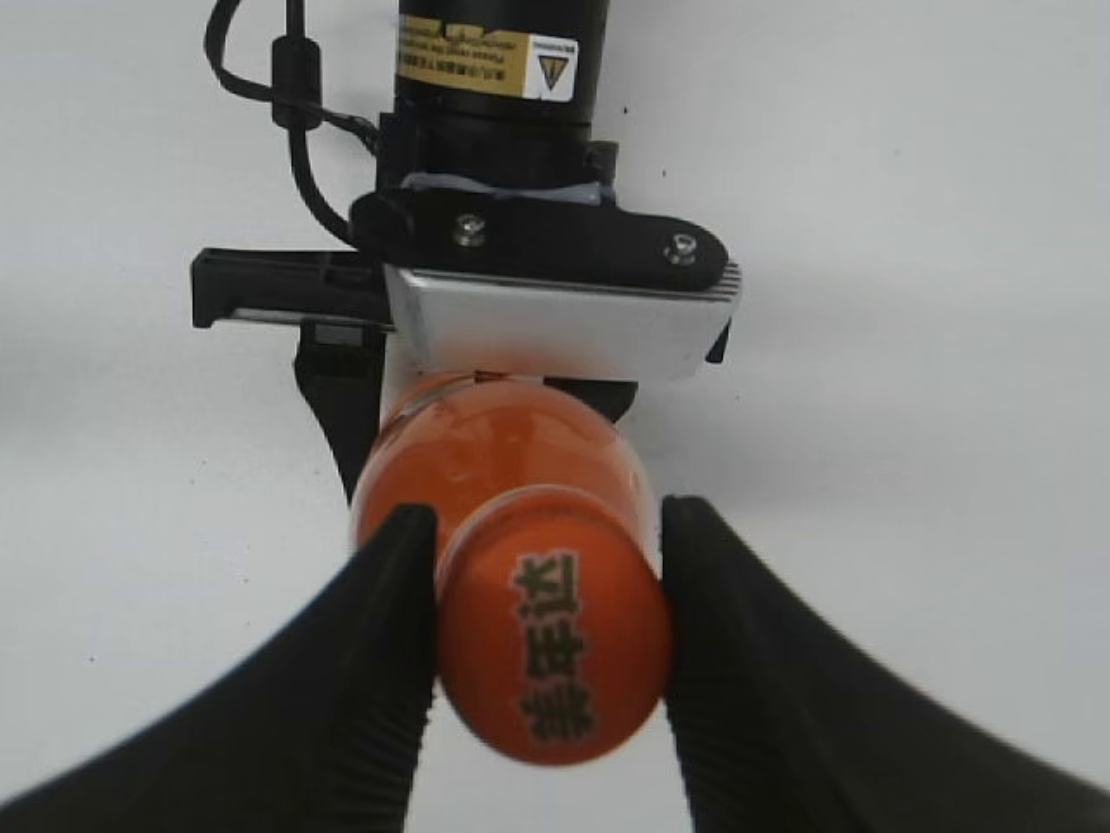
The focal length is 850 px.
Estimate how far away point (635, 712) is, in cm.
10.1
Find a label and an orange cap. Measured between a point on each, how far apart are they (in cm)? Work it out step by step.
Label: pixel (460, 56), depth ≈ 20.6 cm
Orange cap: pixel (552, 625), depth ≈ 9.9 cm
Gap in the image plane ≈ 10.9 cm
Depth gap = 20.6 − 9.9 = 10.7 cm
Total distance = √(gap in the image plane² + depth gap²) = √(10.9² + 10.7²) = 15.3 cm
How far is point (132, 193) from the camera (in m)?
0.319
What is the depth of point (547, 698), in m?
0.099
